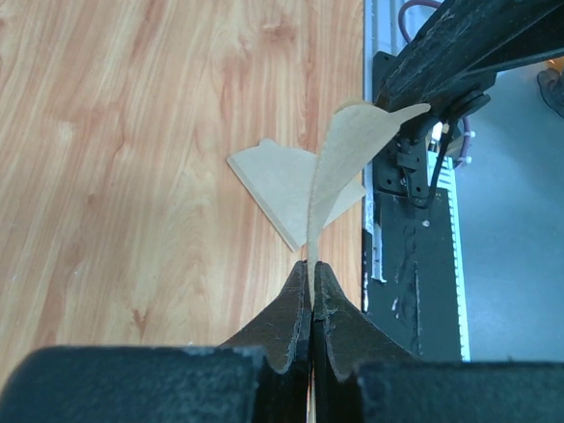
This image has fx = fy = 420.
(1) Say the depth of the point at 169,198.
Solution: About 387 mm
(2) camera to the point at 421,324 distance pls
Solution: About 423 mm
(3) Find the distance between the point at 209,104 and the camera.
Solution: About 437 mm
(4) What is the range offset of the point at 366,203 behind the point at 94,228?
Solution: About 100 mm
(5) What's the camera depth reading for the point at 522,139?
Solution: About 587 mm
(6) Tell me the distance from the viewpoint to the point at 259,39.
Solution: About 490 mm
